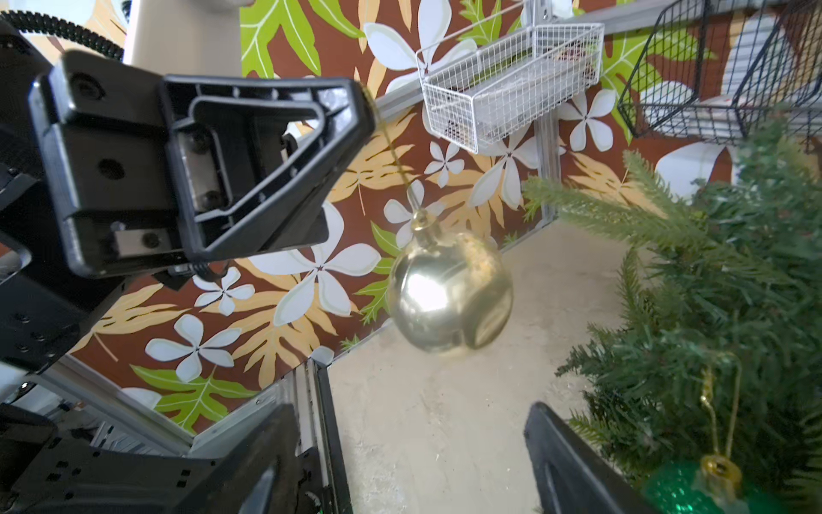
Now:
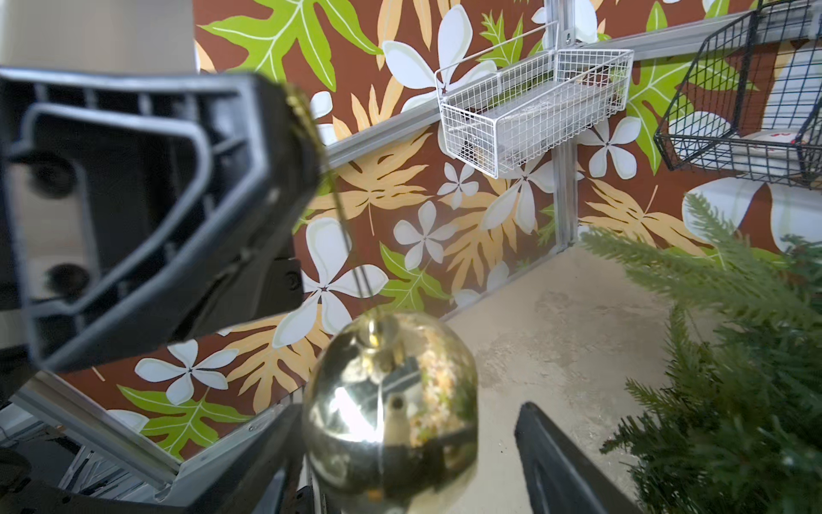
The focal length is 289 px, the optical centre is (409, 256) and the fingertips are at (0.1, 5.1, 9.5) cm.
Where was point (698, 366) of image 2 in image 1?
[642, 305]
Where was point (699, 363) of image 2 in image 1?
[644, 302]
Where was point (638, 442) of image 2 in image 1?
[585, 364]
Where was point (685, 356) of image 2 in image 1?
[633, 297]
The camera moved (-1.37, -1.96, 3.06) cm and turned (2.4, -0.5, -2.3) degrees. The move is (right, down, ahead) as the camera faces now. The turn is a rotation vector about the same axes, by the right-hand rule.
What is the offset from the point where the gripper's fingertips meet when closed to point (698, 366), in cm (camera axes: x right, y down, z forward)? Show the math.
Same point in image 1: (642, 305)
Lens distortion: small
Without the rotation = (642, 305) rotated by (-2.4, 0.5, 2.3) degrees = (646, 327)
Shift in x = 646 - 698 = -52 px
Pixels from centre = 646 - 409 = 237 px
Depth = (focal length × move right - pixels from centre × move ahead) / shift = (289 × (-1.37) - 237 × 3.06) / (-52) = (-395.93 - 725.22) / (-52) = -1121.15 / (-52) = 21.6 cm
Right of the camera ≈ 21.7 cm
Down from the camera ≈ 7.7 cm
From the fingertips = (right, down, depth) - fingertips = (21.7, 7.7, 21.6) - (0.1, 5.1, 9.5) = (21.6, 2.6, 12.1) cm
If I closed now, would that point be between the fingertips? no
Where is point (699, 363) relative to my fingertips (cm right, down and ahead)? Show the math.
Same point in image 1: (644, 302)
Lens distortion: small
Without the rotation = (644, 302) rotated by (-2.4, 0.5, 2.3) degrees = (648, 325)
Shift in x = 648 - 699 = -51 px
Pixels from centre = 648 - 409 = 239 px
Depth = (focal length × move right - pixels from centre × move ahead) / shift = (289 × (-1.37) - 239 × 3.06) / (-51) = (-395.93 - 731.34) / (-51) = -1127.27 / (-51) = 22.1 cm
Right of the camera ≈ 22.3 cm
Down from the camera ≈ 7.7 cm
From the fingertips = (right, down, depth) - fingertips = (22.3, 7.7, 22.1) - (0.1, 5.1, 9.5) = (22.2, 2.6, 12.6) cm
If I closed now, would that point be between the fingertips? no
